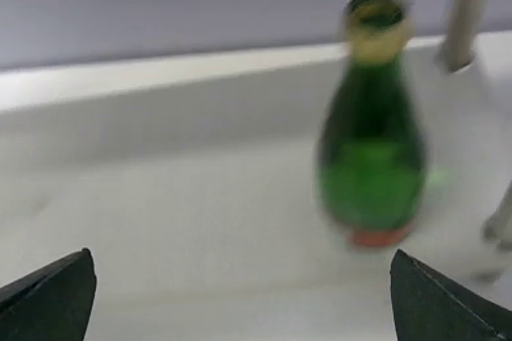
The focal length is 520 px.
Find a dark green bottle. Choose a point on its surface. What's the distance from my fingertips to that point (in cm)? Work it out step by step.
Where the fingertips would meet: at (239, 267), depth ≈ 14.9 cm
Dark green bottle: at (371, 156), depth ≈ 26.6 cm
Forward = object depth - fingertip depth = 26.6 - 14.9 = 11.7 cm
Right of the fingertips ≈ 6.4 cm
Down from the fingertips ≈ -4.2 cm
Distance = sqrt(forward^2 + right^2 + down^2) = sqrt(11.7^2 + 6.4^2 + (-4.2)^2) = 14.0 cm
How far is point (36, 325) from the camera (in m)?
0.112
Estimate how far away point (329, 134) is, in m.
0.273
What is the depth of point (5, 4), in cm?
49.9
